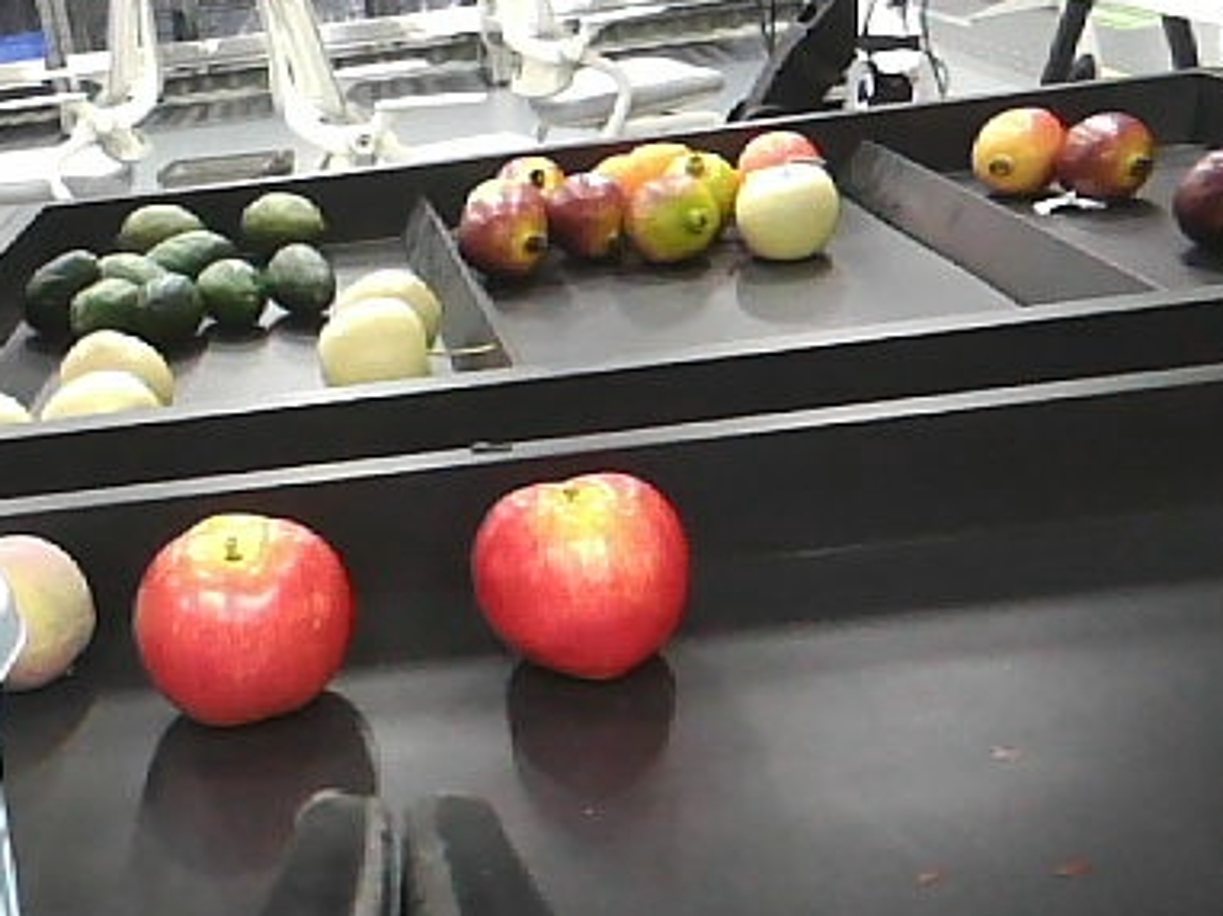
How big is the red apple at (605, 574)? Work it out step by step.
Physical size ≈ 9.6 cm
Edge pixels: (472, 574), (686, 574)
Size in the image = 686 − 472 = 214 px
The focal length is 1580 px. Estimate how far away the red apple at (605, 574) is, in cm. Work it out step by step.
Depth = focal length × physical size ÷ size in the image = 1580 × 9.6 ÷ 214 = 70.9 cm
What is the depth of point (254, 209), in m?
1.530
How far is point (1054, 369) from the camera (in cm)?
90.2
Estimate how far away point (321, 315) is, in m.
1.352
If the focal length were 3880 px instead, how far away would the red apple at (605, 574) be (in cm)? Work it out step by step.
Depth = focal length × physical size ÷ size in the image = 3880 × 9.6 ÷ 214 = 174.1 cm
